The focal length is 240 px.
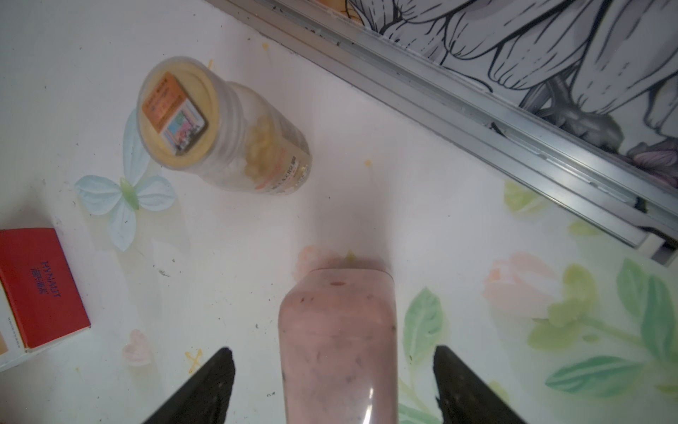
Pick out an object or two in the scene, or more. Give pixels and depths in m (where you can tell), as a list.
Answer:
- pink plastic pencil sharpener (337,330): 0.099 m
- aluminium edge rail (495,121)
- yellow lid (220,128): 0.091 m

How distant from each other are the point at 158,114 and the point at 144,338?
0.226m

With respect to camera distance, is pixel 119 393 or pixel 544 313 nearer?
pixel 544 313

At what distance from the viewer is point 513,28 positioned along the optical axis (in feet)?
0.449

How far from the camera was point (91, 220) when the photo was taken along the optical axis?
0.234m

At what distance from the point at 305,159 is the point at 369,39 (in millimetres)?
120

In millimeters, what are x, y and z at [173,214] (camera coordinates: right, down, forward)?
(-143, -6, 212)

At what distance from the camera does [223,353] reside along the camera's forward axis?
8.6cm

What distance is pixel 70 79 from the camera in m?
0.230

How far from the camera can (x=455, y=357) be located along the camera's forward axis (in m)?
0.083

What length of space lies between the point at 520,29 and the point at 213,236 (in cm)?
24.8

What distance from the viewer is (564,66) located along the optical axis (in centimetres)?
13.9

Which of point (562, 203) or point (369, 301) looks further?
point (562, 203)

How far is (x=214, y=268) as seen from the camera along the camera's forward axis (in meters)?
0.206

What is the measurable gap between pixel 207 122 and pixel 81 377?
1.081 ft

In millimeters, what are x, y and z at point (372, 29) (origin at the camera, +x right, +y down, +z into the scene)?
(35, -155, 206)

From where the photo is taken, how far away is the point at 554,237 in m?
0.149

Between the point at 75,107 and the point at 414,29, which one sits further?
the point at 75,107
